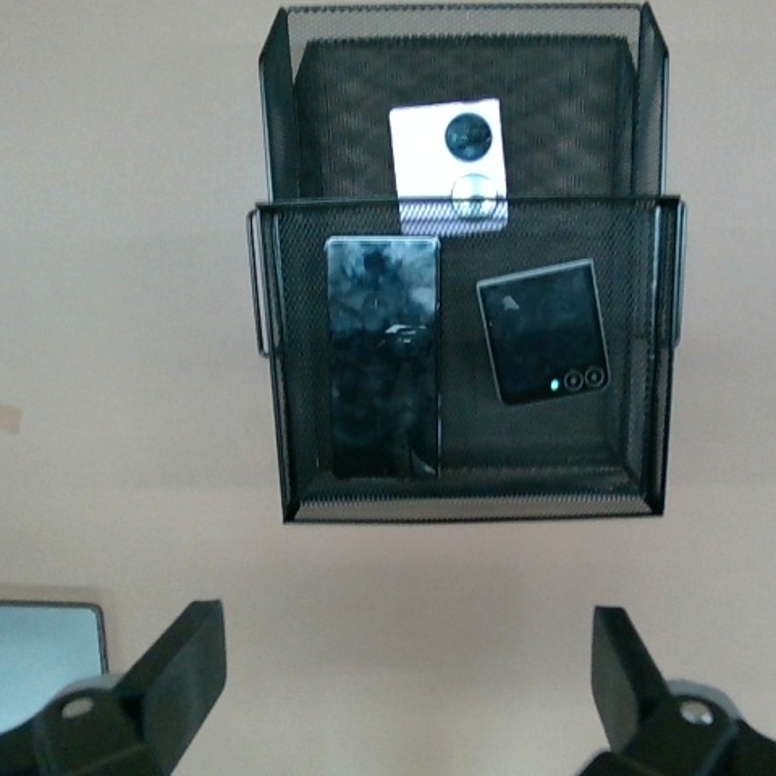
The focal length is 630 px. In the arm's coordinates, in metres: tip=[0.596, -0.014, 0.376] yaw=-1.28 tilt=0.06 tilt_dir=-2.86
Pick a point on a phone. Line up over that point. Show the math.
Phone: pixel (383, 291)
Where the gripper would land: (438, 381)
Gap right in the picture: about -0.033 m
Gap up in the picture: about 0.078 m
Picture right, in the arm's axes = (cos(yaw), sin(yaw)) = (cos(-1.28), sin(-1.28)) = (0.287, -0.958)
Picture up, in the arm's axes = (-sin(yaw), cos(yaw)) = (0.958, 0.287)
Move = gap right * picture right + gap up * picture up = -0.033 * (0.287, -0.958) + 0.078 * (0.958, 0.287) = (0.065, 0.054) m
Target = tip + move = (0.596, -0.014) + (0.065, 0.054) = (0.661, 0.040) m
Length of the move = sqrt(0.065^2 + 0.054^2) = 0.085 m
Already lined up (within 0.02 m)? 0.085 >= 0.02, so no
